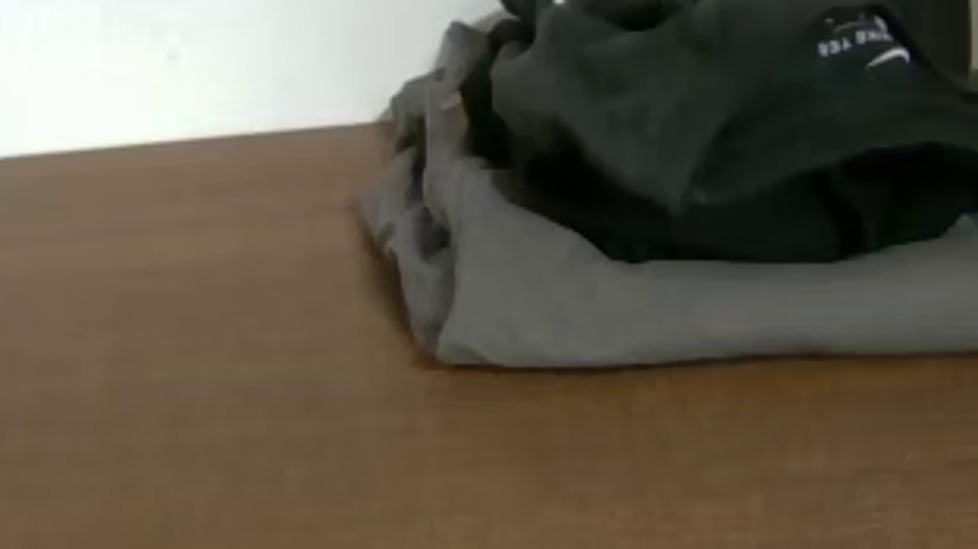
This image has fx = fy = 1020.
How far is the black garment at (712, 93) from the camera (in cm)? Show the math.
Physical size: about 20.4 cm
Endpoints: (471, 116), (964, 70)
Apparent size = sqrt((964 - 471)^2 + (116 - 70)^2) = 495 px
Distance = focal length * physical size / apparent size = 1020 * 20.4 / 495 = 42.0 cm
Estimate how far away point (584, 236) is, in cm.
39.9
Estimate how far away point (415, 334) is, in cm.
41.5
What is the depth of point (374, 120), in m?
0.619
